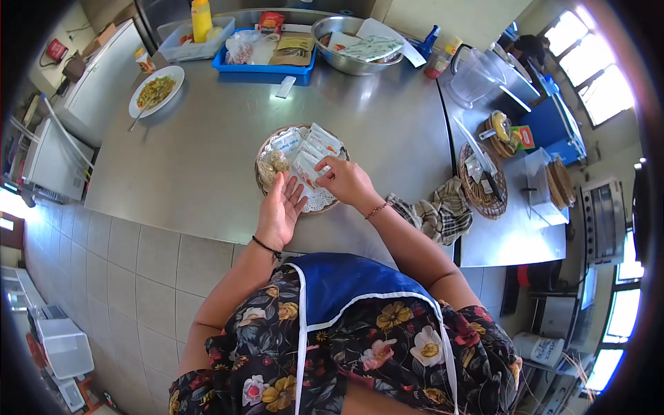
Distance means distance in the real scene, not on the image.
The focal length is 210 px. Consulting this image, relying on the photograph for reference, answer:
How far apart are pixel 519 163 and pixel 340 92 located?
90.3cm

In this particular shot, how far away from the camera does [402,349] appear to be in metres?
0.173

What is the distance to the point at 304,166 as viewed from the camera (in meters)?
0.437

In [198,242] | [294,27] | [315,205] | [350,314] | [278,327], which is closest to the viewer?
[278,327]

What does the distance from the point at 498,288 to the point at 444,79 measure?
1.883m

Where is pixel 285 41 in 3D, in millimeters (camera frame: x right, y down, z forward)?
(-132, -590, 541)

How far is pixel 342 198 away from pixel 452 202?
345mm

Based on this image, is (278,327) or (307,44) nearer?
(278,327)

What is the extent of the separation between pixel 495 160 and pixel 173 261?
1837mm

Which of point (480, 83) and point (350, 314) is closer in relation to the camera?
point (350, 314)

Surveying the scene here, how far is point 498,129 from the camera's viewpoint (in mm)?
598

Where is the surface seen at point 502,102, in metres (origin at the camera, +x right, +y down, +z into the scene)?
(1.035, -0.649, 0.781)

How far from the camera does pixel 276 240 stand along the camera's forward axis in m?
0.340

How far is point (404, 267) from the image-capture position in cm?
36.1

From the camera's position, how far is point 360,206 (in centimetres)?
36.9

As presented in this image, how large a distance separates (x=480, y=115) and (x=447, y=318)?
0.896m

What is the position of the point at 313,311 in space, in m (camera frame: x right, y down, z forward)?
(-0.012, 0.113, 0.232)

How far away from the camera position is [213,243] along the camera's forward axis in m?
1.294

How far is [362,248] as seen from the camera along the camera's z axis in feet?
1.588

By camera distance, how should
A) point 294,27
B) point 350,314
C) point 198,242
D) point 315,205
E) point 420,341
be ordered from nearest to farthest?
point 420,341, point 350,314, point 315,205, point 294,27, point 198,242

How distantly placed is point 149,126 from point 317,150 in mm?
569

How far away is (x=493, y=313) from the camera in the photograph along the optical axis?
1.377 metres
